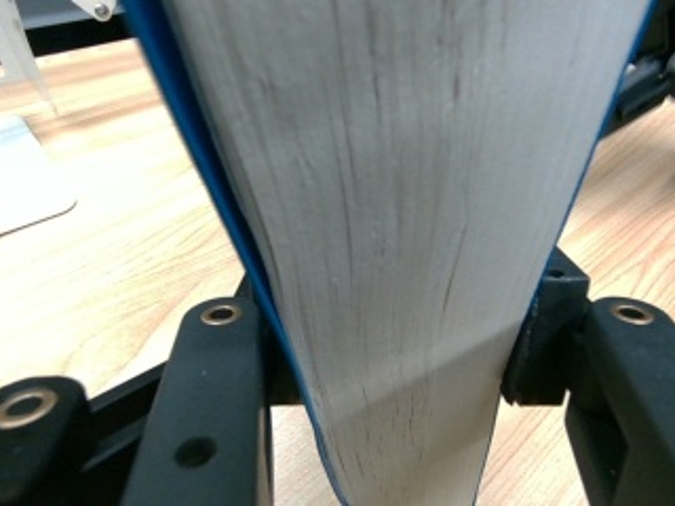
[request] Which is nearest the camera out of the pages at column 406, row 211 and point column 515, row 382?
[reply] The pages at column 406, row 211.
